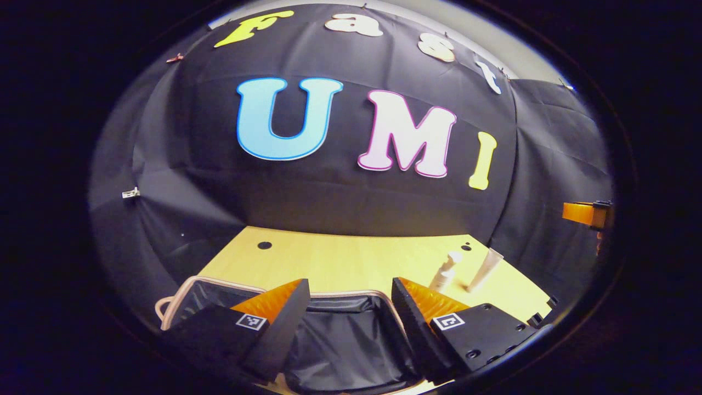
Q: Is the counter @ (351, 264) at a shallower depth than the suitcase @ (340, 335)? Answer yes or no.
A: no
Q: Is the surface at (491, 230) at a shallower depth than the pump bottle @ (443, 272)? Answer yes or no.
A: no
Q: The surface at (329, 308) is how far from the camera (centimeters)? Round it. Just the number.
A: 30
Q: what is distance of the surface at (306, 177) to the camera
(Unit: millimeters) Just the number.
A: 541
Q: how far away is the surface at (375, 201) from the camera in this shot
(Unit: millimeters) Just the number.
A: 615
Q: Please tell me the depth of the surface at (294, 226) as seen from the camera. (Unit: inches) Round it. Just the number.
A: 25
